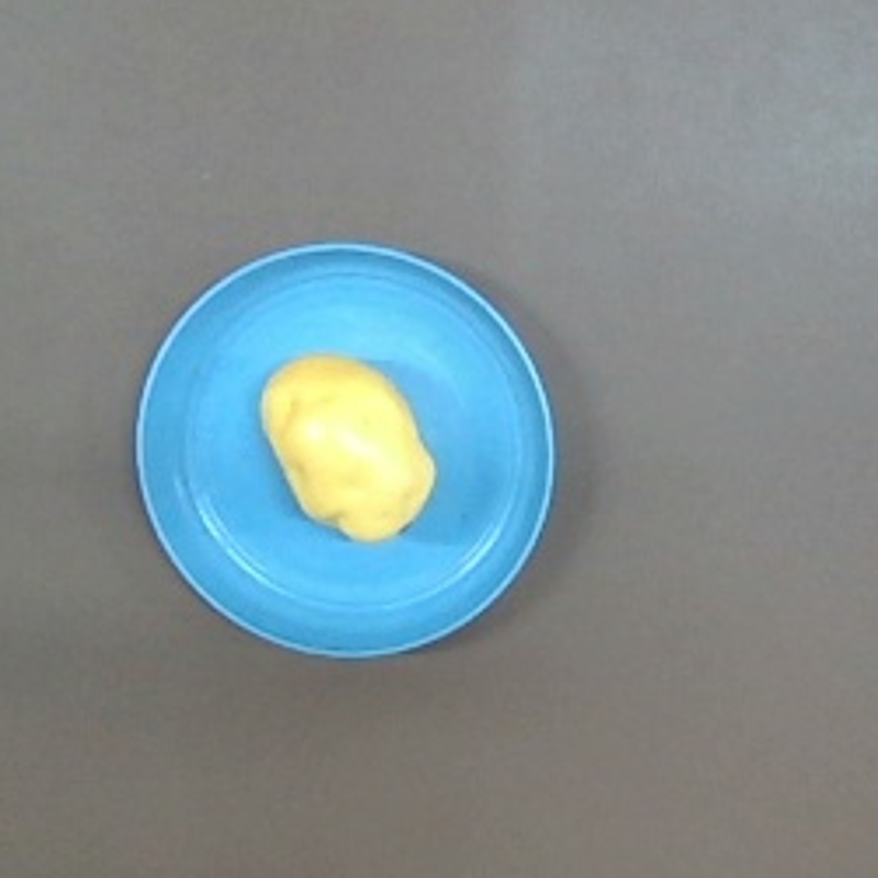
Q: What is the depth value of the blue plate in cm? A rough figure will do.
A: 67 cm
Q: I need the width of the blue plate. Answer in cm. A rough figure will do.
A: 20 cm
